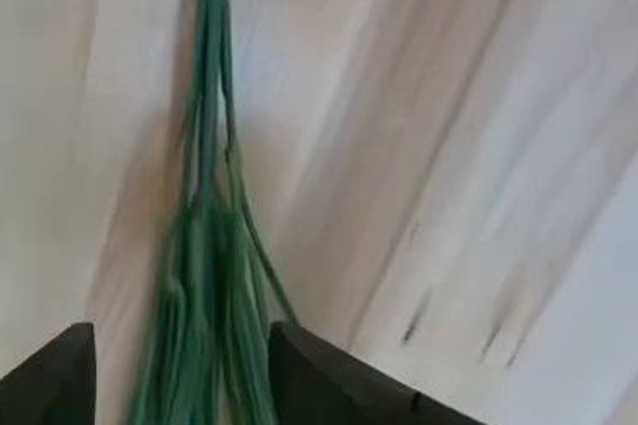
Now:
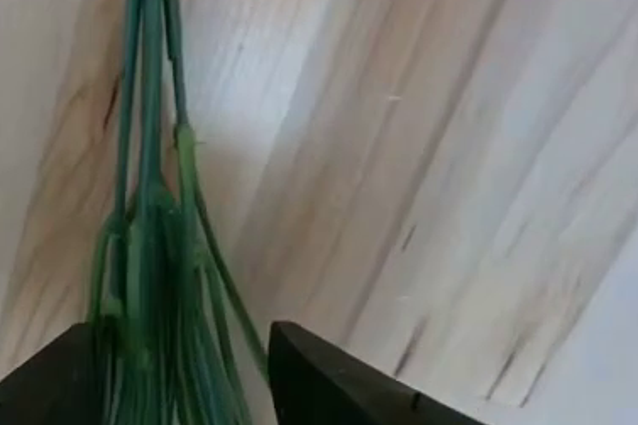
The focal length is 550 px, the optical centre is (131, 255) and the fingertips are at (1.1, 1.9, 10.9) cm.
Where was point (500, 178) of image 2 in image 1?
[486, 183]
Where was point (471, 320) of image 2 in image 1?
[465, 297]
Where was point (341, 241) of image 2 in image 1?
[360, 234]
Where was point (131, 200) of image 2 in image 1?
[192, 203]
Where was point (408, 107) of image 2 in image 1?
[412, 130]
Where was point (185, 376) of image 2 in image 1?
[232, 343]
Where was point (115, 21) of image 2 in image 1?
[185, 70]
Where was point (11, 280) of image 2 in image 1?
[97, 268]
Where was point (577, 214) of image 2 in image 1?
[549, 210]
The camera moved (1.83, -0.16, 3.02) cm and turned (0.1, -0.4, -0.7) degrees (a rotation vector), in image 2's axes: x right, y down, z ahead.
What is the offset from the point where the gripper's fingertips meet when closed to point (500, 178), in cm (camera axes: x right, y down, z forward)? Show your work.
Match in image 1: (486, 183)
Lens distortion: small
With the camera's turn undone = (486, 183) rotated by (-0.1, 0.4, 0.7) degrees = (492, 188)
Shift in y = 188 - 178 = 10 px
Pixels from centre = 188 - 255 = -67 px
Depth = (focal length · move down - pixels from centre · move ahead) / shift = (550 · (-0.16) - (-67) · 3.02) / 10 = (-88 - (-202.34)) / 10 = 114.34 / 10 = 11.4 cm
Right of the camera = (x - centre x) · depth / focal length = (500 - 131) · 11.4 / 550 = 7.6 cm
Down from the camera = (y - centre y) · depth / focal length = (178 - 255) · 11.4 / 550 = -1.6 cm
Offset = (right, down, depth) - fingertips = (7.6, -1.6, 11.4) - (1.1, 1.9, 10.9) = (6.5, -3.5, 0.5) cm
Between the fingers? no
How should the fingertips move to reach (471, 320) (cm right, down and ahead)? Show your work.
Match in image 1: (465, 297)
Lens distortion: small
With the camera's turn undone = (465, 297) rotated by (-0.1, 0.4, 0.7) degrees = (470, 302)
Shift in y = 302 - 320 = -18 px
Pixels from centre = 302 - 255 = 47 px
Depth = (focal length · move down - pixels from centre · move ahead) / shift = (550 · (-0.16) - 47 · 3.02) / (-18) = (-88 - 141.94) / (-18) = -229.94 / (-18) = 12.8 cm
Right of the camera = (x - centre x) · depth / focal length = (471 - 131) · 12.8 / 550 = 7.9 cm
Down from the camera = (y - centre y) · depth / focal length = (320 - 255) · 12.8 / 550 = 1.5 cm
Offset = (right, down, depth) - fingertips = (7.9, 1.5, 12.8) - (1.1, 1.9, 10.9) = (6.8, -0.4, 1.9) cm
Between the fingers? no
